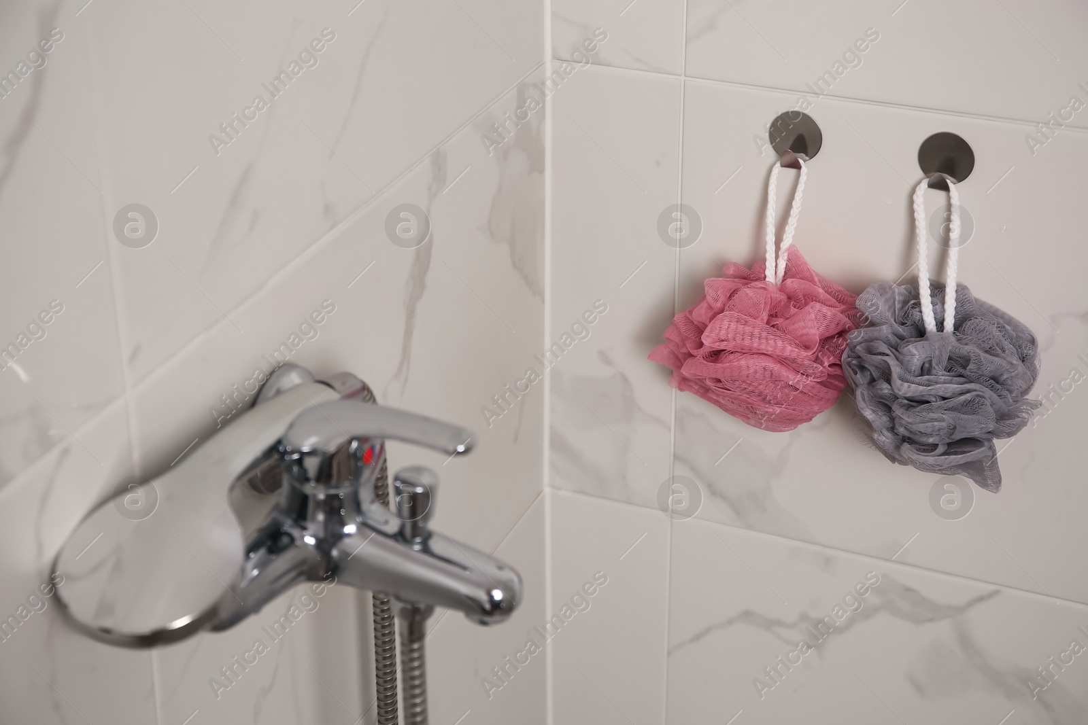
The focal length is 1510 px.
gripper aperture needed for the pink shower puff at <763, 344>?
Answer: 11.9 cm
What's farther from the viewpoint: the white hanging loop at <926, 257> or the chrome faucet at <280, 522>?
Answer: The white hanging loop
How much length does the white hanging loop at <926, 257> have?
Answer: 8.6 cm
the white hanging loop at <926, 257>, width
Answer: 2.2 cm
